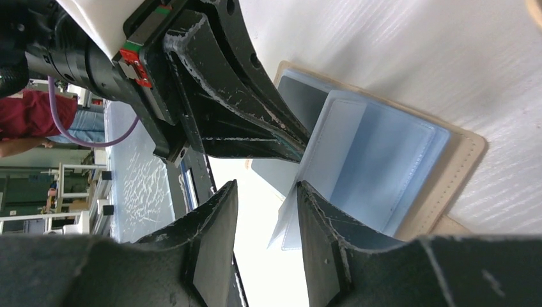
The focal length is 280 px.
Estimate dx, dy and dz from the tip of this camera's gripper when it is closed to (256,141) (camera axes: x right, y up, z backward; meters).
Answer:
(-0.007, 0.025, -0.033)

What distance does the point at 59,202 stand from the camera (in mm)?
3824

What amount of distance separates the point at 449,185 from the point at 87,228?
1.047 meters

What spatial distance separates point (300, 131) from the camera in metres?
0.175

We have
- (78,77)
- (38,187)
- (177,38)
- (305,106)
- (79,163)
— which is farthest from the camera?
(79,163)

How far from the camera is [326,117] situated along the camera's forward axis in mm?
146

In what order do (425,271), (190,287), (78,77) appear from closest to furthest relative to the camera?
(425,271)
(190,287)
(78,77)

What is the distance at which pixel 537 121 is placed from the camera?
113 mm

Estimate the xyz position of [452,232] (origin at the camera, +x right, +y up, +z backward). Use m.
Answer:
(0.089, -0.038, -0.133)

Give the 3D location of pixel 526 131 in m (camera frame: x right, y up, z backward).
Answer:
(0.109, 0.010, -0.116)

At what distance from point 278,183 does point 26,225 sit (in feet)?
13.600

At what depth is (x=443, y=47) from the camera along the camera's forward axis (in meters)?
0.142

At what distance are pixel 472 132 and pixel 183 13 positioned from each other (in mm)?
142

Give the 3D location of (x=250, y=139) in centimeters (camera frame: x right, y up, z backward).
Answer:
(-1.2, 1.0, -17.9)

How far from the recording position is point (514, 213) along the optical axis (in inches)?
4.61

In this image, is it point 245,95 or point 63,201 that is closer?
point 245,95

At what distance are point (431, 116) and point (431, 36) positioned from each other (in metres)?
0.044

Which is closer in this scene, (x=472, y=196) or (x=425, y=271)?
(x=425, y=271)

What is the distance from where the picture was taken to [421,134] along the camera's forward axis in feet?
0.466

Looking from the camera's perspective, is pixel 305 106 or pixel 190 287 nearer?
pixel 190 287

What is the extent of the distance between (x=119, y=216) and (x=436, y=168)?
2.349 ft

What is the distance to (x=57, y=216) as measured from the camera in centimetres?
336.0

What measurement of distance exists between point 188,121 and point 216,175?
17.3 centimetres

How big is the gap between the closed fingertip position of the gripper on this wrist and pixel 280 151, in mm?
42

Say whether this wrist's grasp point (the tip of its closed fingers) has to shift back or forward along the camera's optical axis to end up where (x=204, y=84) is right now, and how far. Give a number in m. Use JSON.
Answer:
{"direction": "back", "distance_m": 0.024}

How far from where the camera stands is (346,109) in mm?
153

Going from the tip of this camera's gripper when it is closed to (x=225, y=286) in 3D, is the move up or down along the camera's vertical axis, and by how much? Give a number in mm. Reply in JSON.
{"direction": "down", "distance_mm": 34}
